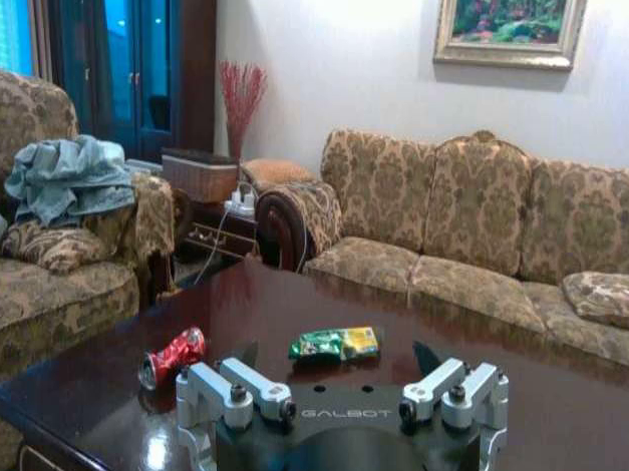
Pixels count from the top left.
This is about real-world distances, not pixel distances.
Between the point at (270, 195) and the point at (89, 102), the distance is 2.21 meters.
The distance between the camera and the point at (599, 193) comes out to 1.68 meters.
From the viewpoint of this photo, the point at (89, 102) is 2.89 meters away.
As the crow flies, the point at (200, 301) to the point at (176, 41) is 2.06 meters.
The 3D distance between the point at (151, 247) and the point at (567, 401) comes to 1.42 meters.
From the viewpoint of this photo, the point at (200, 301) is 0.98 meters away.
